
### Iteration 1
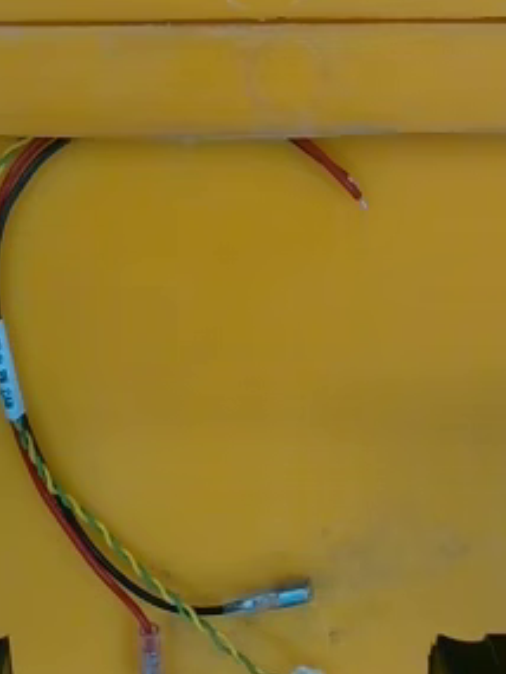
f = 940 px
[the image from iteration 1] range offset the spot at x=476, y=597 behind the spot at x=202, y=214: 0.041 metres

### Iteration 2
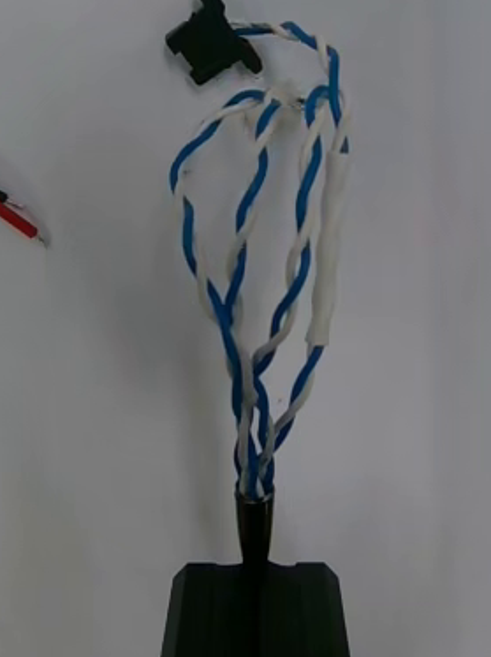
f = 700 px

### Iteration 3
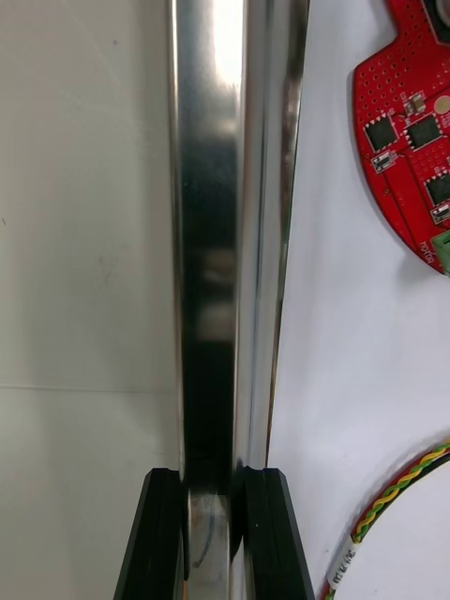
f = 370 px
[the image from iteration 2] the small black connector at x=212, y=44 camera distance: 0.099 metres
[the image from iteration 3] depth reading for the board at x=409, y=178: 0.083 metres
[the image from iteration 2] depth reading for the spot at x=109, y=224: 0.114 metres
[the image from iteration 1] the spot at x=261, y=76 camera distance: 0.124 metres
